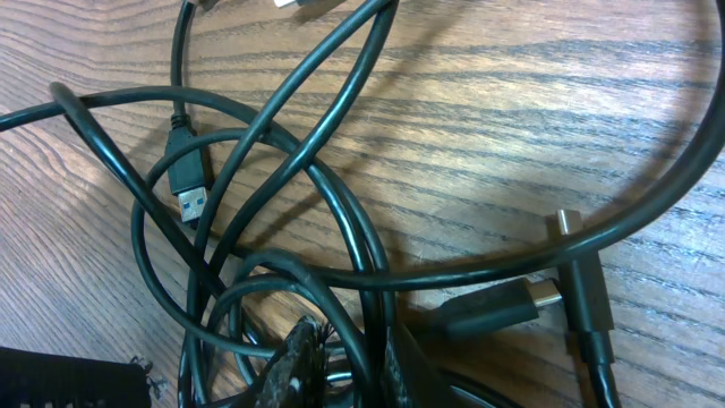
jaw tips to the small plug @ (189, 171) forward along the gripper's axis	72 millimeters
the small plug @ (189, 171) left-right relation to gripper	Left
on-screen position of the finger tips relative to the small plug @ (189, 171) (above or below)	Below
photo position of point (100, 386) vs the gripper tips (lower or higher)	Lower
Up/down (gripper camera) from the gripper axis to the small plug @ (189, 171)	Up
